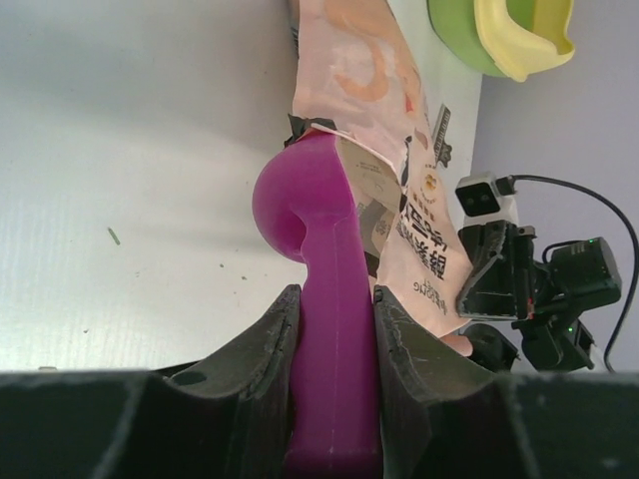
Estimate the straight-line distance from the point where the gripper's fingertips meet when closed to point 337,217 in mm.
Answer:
27

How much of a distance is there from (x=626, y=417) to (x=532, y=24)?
0.929m

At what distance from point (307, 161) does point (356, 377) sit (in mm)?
94

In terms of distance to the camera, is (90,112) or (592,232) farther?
(592,232)

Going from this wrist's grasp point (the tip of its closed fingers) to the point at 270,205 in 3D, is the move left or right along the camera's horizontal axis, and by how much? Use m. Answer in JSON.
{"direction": "left", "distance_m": 0.026}

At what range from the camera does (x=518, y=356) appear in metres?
0.570

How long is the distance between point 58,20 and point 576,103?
2.840 feet

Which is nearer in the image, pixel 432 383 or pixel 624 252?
pixel 432 383

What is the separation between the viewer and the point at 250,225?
1.127 feet

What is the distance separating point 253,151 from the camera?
33.7 cm

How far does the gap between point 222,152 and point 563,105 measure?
76.6 centimetres

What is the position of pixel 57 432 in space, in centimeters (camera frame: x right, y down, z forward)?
(-1.9, 1.4, 3.3)

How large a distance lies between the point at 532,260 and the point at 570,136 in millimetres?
508

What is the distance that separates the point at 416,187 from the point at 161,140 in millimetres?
198

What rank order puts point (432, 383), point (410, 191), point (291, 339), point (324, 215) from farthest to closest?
1. point (410, 191)
2. point (324, 215)
3. point (291, 339)
4. point (432, 383)

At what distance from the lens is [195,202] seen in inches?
11.68

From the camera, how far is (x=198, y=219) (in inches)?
11.83

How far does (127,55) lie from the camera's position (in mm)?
246

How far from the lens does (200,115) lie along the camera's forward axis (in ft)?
0.956

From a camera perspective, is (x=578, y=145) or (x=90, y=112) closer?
(x=90, y=112)

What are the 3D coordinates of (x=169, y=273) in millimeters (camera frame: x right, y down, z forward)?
(-98, 23, 286)

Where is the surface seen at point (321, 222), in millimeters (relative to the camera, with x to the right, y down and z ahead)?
(1, -6, 154)

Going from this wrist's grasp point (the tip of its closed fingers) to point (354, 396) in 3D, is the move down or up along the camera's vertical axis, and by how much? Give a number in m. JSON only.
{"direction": "down", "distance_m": 0.018}

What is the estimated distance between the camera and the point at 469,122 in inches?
31.48

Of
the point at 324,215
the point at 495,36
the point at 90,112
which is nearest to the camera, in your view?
the point at 324,215

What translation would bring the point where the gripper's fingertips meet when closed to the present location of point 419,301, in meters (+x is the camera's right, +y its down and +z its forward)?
(0.069, 0.028, 0.168)

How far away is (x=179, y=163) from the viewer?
28.2 centimetres
